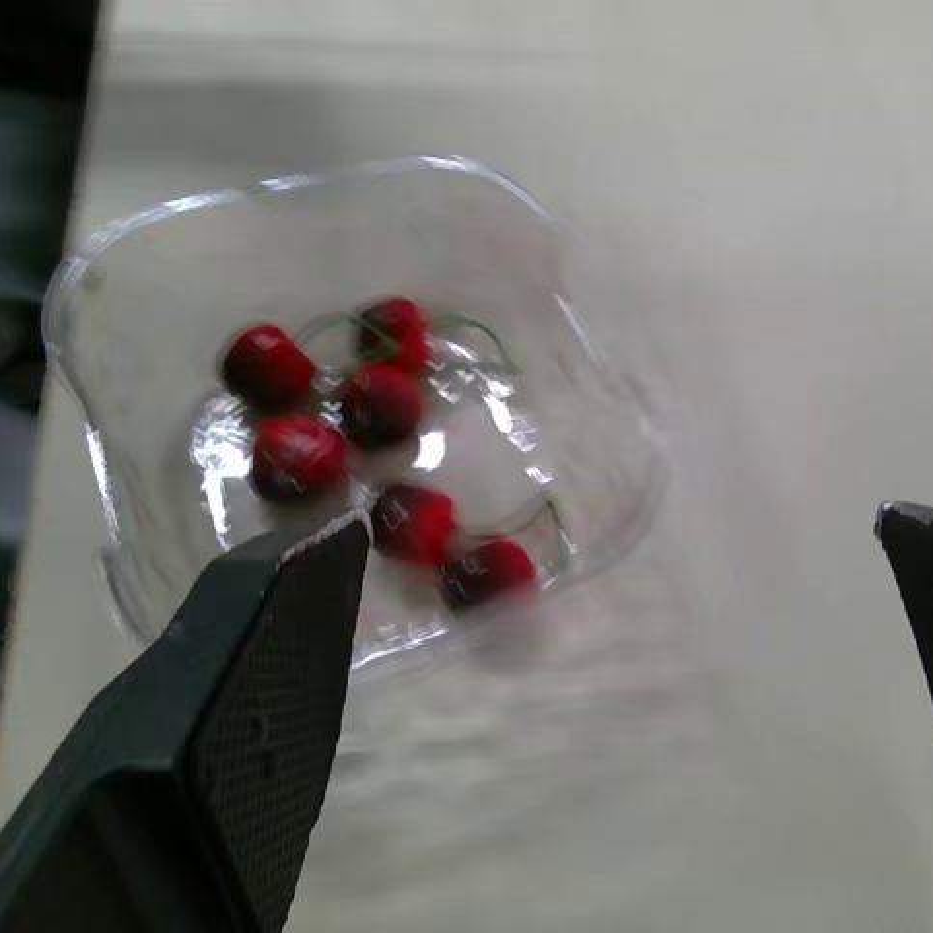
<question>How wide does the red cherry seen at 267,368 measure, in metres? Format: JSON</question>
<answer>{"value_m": 0.031}</answer>
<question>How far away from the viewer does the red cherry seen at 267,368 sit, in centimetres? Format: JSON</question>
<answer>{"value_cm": 27.6}</answer>
